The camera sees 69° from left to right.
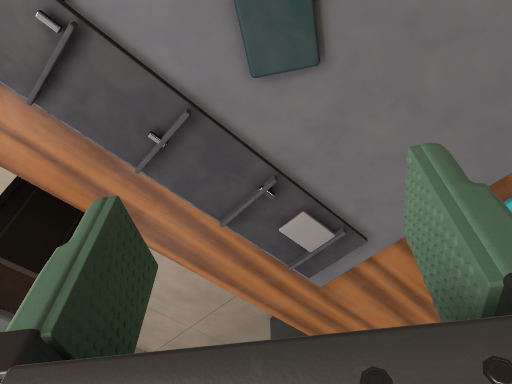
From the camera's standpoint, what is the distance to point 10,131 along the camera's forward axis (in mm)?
466

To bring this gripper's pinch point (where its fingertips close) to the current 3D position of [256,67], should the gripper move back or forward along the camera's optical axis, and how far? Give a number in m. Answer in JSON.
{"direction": "forward", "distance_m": 0.258}

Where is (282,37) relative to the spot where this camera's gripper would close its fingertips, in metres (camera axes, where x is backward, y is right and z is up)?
(-0.239, 0.023, 0.162)

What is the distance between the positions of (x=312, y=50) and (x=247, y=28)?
6.9 centimetres

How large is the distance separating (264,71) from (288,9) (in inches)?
2.53

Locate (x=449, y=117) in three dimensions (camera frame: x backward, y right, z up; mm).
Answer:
(-433, 226, 87)

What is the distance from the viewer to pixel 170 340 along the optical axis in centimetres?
217.8

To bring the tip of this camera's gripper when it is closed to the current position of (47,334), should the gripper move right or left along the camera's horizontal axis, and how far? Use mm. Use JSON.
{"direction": "left", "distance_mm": 52}

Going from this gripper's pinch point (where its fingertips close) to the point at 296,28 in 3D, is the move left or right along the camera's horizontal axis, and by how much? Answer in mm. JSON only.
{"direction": "right", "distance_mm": 36}

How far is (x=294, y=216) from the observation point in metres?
0.522

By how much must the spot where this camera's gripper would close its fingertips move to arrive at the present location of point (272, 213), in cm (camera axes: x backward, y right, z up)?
(-38.8, 2.0, -2.2)

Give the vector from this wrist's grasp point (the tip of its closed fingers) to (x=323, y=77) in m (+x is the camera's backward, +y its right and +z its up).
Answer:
(-0.274, 0.070, 0.133)

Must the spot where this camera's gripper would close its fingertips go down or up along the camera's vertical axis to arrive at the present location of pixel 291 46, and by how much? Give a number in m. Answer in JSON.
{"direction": "up", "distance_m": 0.155}

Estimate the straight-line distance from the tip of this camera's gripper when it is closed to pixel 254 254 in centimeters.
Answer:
48.1

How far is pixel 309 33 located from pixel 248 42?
6.1cm

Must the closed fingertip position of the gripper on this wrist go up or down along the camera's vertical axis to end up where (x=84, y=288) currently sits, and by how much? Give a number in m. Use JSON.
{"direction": "down", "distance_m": 0.018}

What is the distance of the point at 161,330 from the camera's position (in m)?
2.111

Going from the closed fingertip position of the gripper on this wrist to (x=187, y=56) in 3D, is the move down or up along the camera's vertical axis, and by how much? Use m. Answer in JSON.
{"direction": "up", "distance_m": 0.152}

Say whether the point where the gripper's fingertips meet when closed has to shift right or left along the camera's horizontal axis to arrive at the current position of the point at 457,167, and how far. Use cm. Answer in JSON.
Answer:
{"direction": "right", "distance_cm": 5.1}

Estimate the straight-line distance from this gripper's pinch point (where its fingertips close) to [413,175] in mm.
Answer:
50
